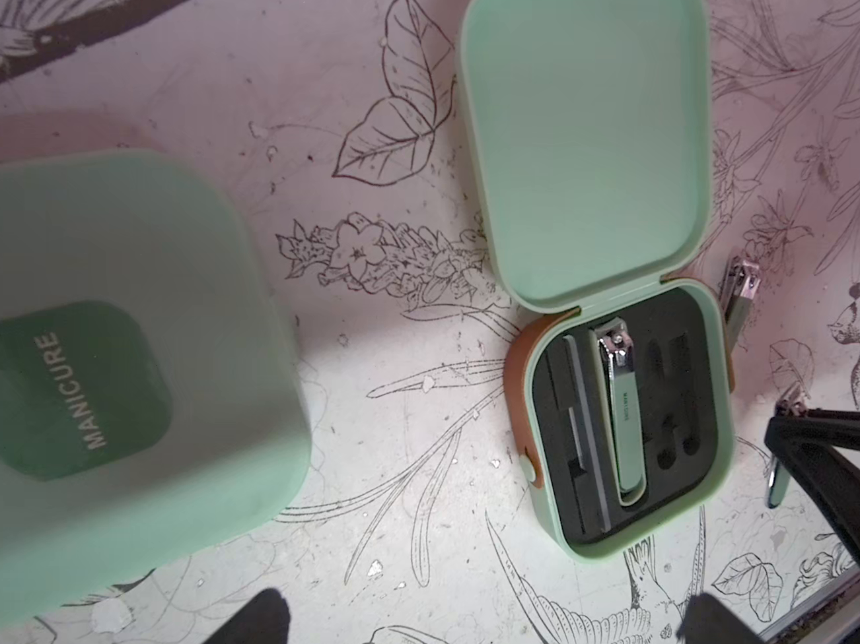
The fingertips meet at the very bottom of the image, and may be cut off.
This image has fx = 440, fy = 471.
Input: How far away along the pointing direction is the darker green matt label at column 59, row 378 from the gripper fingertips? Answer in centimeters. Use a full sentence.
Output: The approach depth from the fingertips to the darker green matt label at column 59, row 378 is about 4.1 cm.
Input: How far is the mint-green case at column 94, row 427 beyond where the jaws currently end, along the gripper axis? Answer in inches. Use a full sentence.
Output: The remaining forward travel before the fingers are even with the mint-green case at column 94, row 427 is 1.5 in.
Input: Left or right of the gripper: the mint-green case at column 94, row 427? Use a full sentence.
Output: In the photo, the mint-green case at column 94, row 427 is found to the left of the gripper.
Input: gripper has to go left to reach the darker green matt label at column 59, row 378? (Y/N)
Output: Y
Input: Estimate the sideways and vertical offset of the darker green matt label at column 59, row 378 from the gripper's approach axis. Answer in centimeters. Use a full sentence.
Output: It's 11.3 cm left and 3.3 cm up in the gripper's frame.
